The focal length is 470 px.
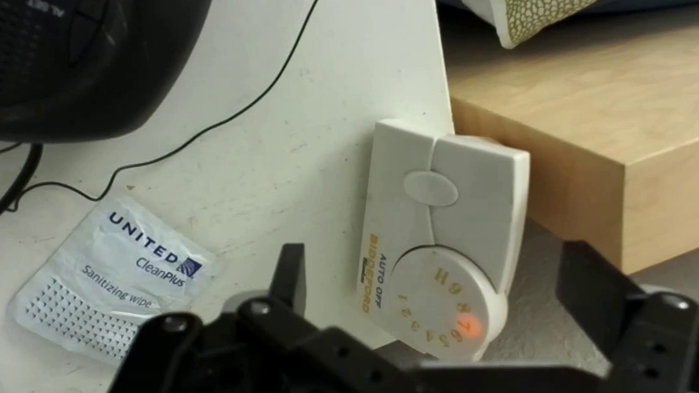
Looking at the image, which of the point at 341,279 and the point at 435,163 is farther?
the point at 341,279

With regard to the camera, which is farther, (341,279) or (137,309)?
(341,279)

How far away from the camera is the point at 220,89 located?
0.668ft

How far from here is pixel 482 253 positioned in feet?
0.638

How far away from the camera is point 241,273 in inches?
9.52

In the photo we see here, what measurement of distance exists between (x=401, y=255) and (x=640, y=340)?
0.131 metres

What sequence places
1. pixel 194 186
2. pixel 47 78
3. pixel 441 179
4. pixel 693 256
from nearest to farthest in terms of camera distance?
pixel 47 78 → pixel 441 179 → pixel 194 186 → pixel 693 256

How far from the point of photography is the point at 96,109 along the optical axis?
15.5 centimetres

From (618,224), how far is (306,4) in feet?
0.498

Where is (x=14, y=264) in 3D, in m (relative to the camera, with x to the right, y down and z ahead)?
(-0.149, 0.030, 0.209)

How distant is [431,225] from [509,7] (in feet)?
0.592

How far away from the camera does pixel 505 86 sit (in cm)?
27.6

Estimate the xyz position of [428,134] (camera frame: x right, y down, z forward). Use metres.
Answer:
(0.033, -0.026, 0.201)

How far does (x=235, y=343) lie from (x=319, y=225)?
0.133 meters

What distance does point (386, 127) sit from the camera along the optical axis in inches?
8.50

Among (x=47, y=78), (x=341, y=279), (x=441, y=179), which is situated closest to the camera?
(x=47, y=78)

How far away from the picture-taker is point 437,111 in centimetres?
23.5

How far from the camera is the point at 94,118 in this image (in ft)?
0.516

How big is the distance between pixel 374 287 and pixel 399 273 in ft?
0.077

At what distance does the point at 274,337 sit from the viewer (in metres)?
0.102

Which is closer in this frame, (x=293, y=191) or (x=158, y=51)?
(x=158, y=51)

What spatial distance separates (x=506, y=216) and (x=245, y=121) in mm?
119

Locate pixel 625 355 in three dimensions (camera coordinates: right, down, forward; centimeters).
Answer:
(5.2, 3.0, 9.0)
